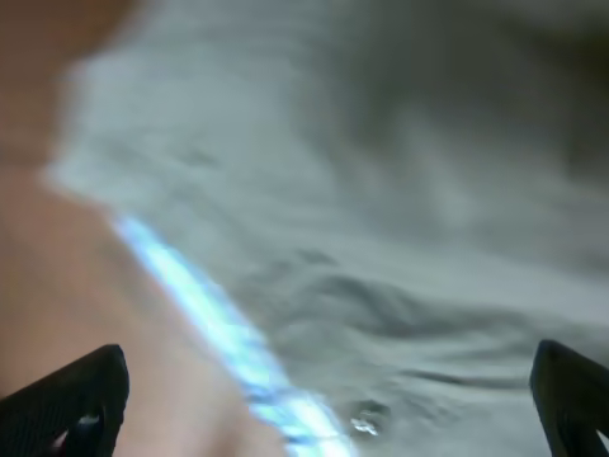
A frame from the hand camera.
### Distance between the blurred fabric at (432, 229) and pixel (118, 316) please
Just about 17.9 centimeters.

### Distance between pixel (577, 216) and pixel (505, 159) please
Just about 3.9 centimeters.

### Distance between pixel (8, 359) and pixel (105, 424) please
Just about 23.5 centimeters.

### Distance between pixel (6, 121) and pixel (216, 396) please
Just about 18.3 centimeters.

